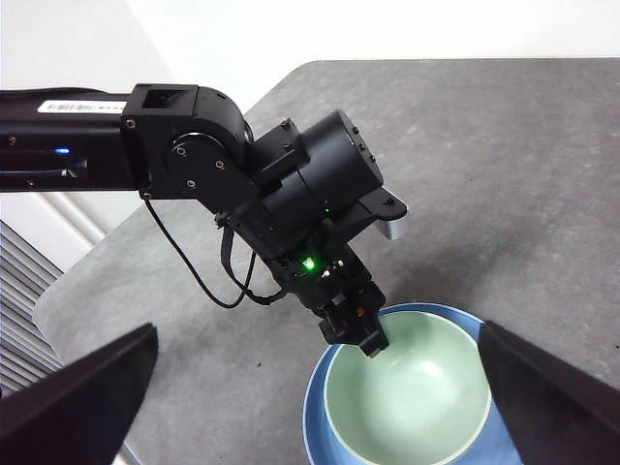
Operator: Need to move the gripper toward the green bowl at pixel column 410, row 406 — which way sideways should it go?
a) left
b) right
Robot: b
Operator: the move from the green bowl at pixel column 410, row 406 to the blue plate at pixel column 491, row 448 in camera left/right, up/down, forward/back?
a) 5.8 cm to the left, 1.9 cm down, 3.7 cm back
b) 5.8 cm to the right, 1.9 cm down, 3.7 cm back
Robot: b
